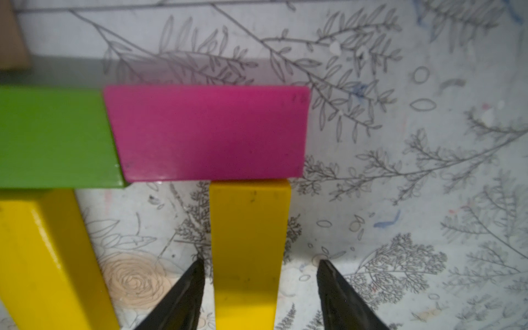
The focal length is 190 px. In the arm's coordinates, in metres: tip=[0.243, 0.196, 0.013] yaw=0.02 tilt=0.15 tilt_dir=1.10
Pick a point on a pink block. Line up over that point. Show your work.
Pink block: pixel (189, 132)
Where the gripper would land: (262, 270)
Gap right in the picture ≈ -0.024 m
Gap up in the picture ≈ 0.068 m
Picture right, in the arm's axes = (cos(yaw), sin(yaw)) = (cos(0.02), sin(0.02)) = (1.000, 0.020)
Picture up, in the arm's axes = (-sin(yaw), cos(yaw)) = (-0.020, 1.000)
Move = gap right × picture right + gap up × picture up = -0.024 × (1.000, 0.020) + 0.068 × (-0.020, 1.000) = (-0.025, 0.068) m
Goal = tip + move = (0.243, 0.196) + (-0.025, 0.068) = (0.218, 0.264) m
Length of the move = √((-0.025)² + 0.068²) = 0.072 m
Lined up before moving (within 0.02 m)? 0.072 ≥ 0.02, so no
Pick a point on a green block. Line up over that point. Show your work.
Green block: pixel (57, 148)
Where the gripper would land: (262, 270)
Gap right in the picture ≈ -0.064 m
Gap up in the picture ≈ 0.064 m
Picture right, in the arm's axes = (cos(yaw), sin(yaw)) = (cos(0.02), sin(0.02)) = (1.000, 0.020)
Picture up, in the arm's axes = (-sin(yaw), cos(yaw)) = (-0.020, 1.000)
Move = gap right × picture right + gap up × picture up = -0.064 × (1.000, 0.020) + 0.064 × (-0.020, 1.000) = (-0.065, 0.063) m
Goal = tip + move = (0.243, 0.196) + (-0.065, 0.063) = (0.178, 0.259) m
Length of the move = √((-0.065)² + 0.063²) = 0.091 m
Lined up before moving (within 0.02 m)? 0.091 ≥ 0.02, so no
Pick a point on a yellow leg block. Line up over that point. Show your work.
Yellow leg block: pixel (250, 205)
Where the gripper would land: (262, 270)
Gap right in the picture ≈ -0.005 m
Gap up in the picture ≈ 0.043 m
Picture right, in the arm's axes = (cos(yaw), sin(yaw)) = (cos(0.02), sin(0.02)) = (1.000, 0.020)
Picture up, in the arm's axes = (-sin(yaw), cos(yaw)) = (-0.020, 1.000)
Move = gap right × picture right + gap up × picture up = -0.005 × (1.000, 0.020) + 0.043 × (-0.020, 1.000) = (-0.006, 0.043) m
Goal = tip + move = (0.243, 0.196) + (-0.006, 0.043) = (0.237, 0.239) m
Length of the move = √((-0.006)² + 0.043²) = 0.043 m
Lined up before moving (within 0.02 m)? 0.043 ≥ 0.02, so no
